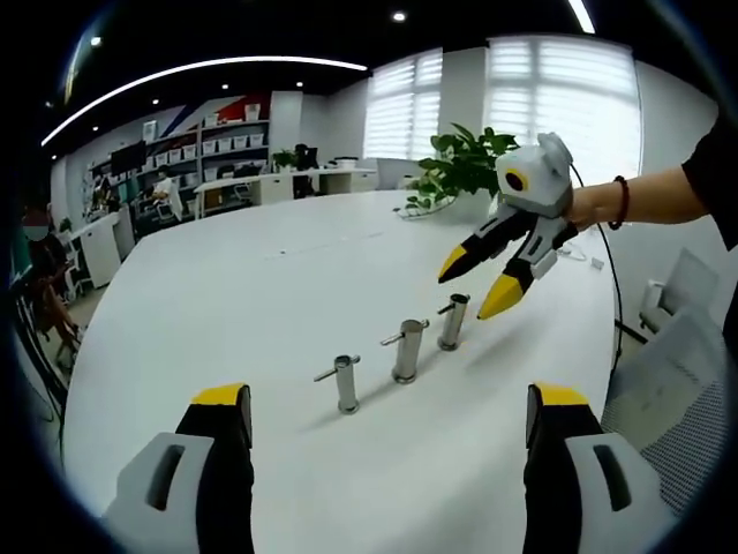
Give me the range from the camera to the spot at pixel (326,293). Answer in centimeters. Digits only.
35.8
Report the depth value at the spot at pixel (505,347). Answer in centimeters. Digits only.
27.0
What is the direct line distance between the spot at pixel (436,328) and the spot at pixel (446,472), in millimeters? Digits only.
184
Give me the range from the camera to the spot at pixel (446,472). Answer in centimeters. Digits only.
14.1
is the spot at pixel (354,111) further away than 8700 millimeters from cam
No
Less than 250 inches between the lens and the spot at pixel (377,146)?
Yes
